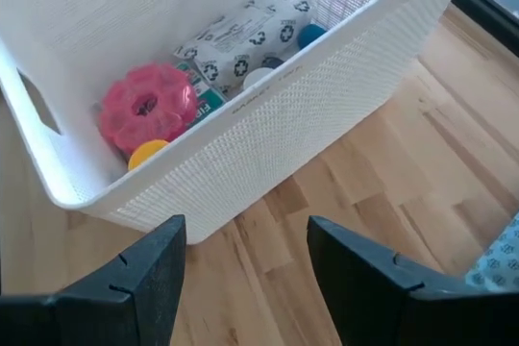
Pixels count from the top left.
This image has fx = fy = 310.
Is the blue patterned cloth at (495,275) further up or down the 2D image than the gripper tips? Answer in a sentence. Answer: In the 2D image, the blue patterned cloth at (495,275) appears further down.
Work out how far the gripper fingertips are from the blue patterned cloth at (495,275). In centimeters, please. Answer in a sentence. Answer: It measures 30.2 centimeters.
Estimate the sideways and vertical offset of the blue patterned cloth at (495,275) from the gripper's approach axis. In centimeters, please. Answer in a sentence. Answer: The gripper should go 23.7 centimeters to the right and 13.0 centimeters down.
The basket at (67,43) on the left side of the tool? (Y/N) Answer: Y
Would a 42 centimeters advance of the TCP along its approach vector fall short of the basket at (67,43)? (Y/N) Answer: N
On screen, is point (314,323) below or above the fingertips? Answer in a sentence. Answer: In the picture, point (314,323) is below the fingertips.
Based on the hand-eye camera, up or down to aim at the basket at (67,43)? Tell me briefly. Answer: Up, in its own frame.
